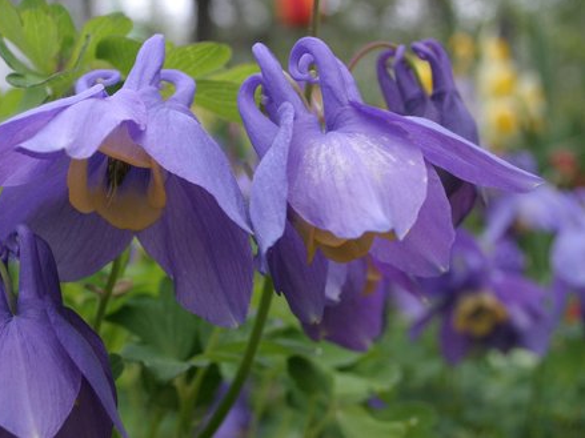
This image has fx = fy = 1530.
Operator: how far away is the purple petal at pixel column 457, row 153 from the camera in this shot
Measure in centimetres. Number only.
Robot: 26.9
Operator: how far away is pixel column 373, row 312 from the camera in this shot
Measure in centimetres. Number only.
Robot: 34.8
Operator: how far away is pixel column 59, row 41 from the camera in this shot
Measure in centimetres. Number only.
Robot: 31.6
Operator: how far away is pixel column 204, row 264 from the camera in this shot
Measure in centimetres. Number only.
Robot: 27.9
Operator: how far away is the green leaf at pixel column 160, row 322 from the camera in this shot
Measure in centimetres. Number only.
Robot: 32.9
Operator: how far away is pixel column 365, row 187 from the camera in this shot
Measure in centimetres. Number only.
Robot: 25.3
